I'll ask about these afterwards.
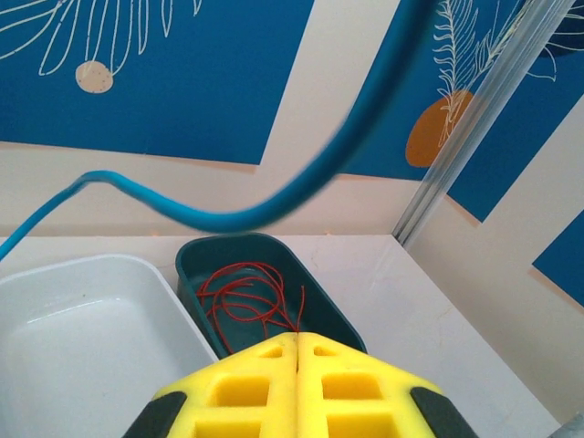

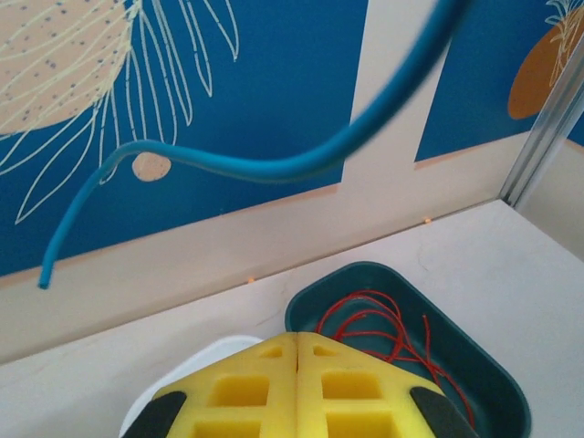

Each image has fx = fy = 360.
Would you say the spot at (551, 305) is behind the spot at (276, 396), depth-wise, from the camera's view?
yes

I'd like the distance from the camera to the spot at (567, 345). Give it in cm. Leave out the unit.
45.6

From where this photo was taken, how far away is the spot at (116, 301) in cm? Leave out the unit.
44.1

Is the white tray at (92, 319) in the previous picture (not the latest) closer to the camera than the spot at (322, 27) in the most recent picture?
no

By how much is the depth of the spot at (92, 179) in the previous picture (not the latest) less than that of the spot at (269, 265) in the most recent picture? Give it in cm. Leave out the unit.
7.6

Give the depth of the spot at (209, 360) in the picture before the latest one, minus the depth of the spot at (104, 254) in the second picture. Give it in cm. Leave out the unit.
-5.6

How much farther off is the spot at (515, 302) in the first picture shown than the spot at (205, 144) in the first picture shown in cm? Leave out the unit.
12.9

